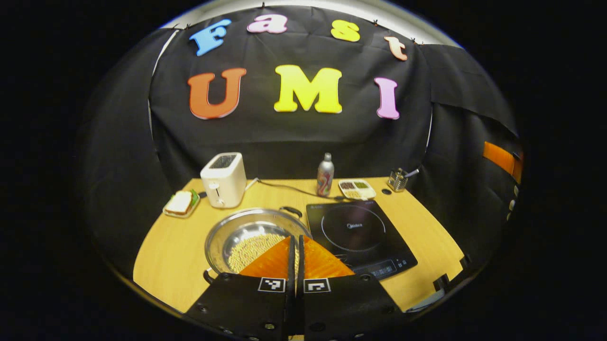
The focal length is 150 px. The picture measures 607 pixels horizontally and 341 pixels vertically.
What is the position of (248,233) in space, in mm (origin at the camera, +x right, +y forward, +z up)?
(-149, 368, -185)

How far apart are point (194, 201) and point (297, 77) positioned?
28.94 inches

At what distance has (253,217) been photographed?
1.277 feet

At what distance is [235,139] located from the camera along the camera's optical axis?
2.067ft

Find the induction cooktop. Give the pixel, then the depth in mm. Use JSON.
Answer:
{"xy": [358, 232], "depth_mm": 345}

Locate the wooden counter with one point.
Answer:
(166,250)

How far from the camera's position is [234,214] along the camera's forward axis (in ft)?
1.219

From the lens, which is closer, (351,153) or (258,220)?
(258,220)

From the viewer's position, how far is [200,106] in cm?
51.4

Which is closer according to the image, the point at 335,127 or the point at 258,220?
the point at 258,220

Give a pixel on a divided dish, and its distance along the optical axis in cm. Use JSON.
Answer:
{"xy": [358, 188], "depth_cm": 61.7}

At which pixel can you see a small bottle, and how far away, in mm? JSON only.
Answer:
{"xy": [325, 174], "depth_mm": 531}

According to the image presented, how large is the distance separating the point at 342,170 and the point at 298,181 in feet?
0.903

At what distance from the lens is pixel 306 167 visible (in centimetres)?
76.5

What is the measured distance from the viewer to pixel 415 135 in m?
0.684

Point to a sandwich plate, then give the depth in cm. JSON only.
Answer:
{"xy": [181, 203], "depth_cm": 40.3}

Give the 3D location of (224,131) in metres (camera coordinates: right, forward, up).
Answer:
(-0.358, 0.601, 0.220)

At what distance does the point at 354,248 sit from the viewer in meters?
0.297

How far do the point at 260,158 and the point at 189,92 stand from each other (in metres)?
0.537

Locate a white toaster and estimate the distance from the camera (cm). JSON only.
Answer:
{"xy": [223, 179], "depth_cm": 43.3}

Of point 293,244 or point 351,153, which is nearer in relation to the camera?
point 293,244

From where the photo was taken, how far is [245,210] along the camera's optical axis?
0.387 m

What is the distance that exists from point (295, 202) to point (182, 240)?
414mm
